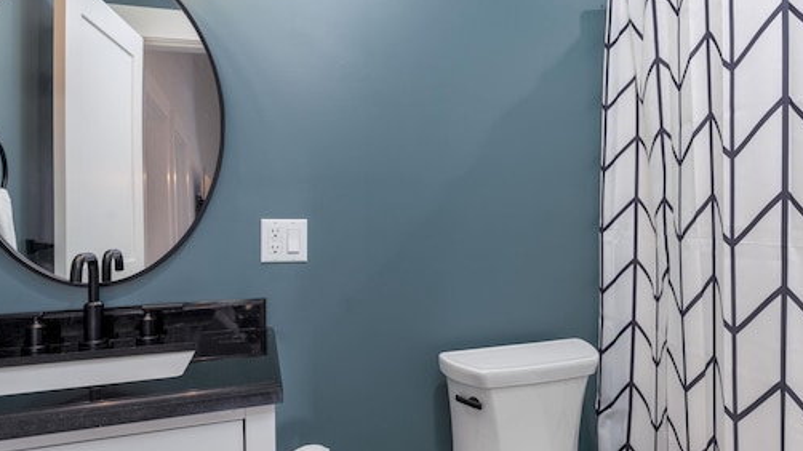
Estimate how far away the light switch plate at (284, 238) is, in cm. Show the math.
Edges: (260, 240), (308, 240)
Real size ≈ 13.4 cm
Apparent size = 308 − 260 = 48 px
Focal length ≈ 500 px
Depth = focal length × real size ÷ apparent size = 500 × 13.4 ÷ 48 = 139.6 cm
